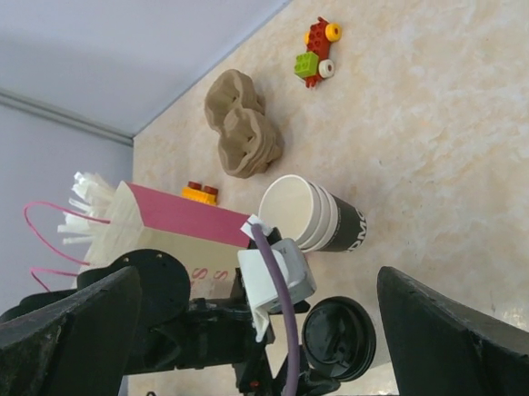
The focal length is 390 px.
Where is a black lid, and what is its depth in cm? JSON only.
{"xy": [337, 331], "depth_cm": 41.6}
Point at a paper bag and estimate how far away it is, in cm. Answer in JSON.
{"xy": [160, 222], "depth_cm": 45.6}
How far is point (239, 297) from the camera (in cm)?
34.3
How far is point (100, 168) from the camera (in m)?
1.113
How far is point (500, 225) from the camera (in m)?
0.433
